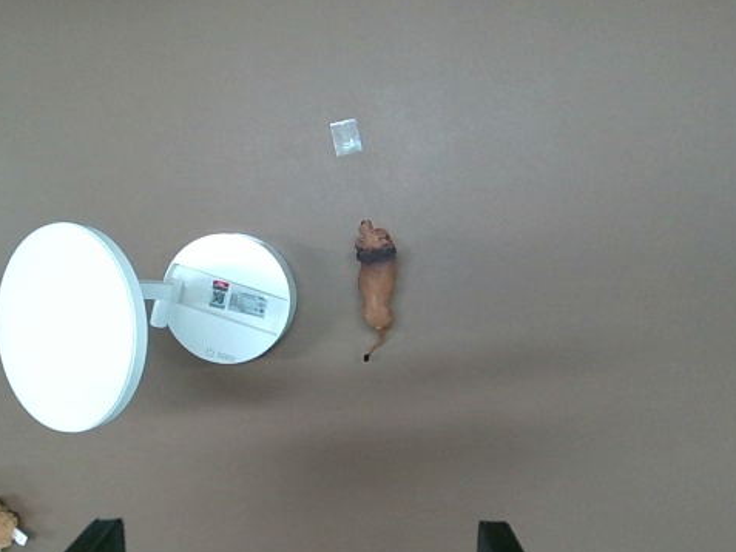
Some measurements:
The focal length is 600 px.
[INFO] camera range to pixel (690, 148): 21.1 inches
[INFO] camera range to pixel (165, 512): 22.7 inches
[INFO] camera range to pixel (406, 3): 21.2 inches
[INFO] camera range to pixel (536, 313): 21.7 inches
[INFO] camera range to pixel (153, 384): 22.5 inches
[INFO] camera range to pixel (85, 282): 12.4 inches
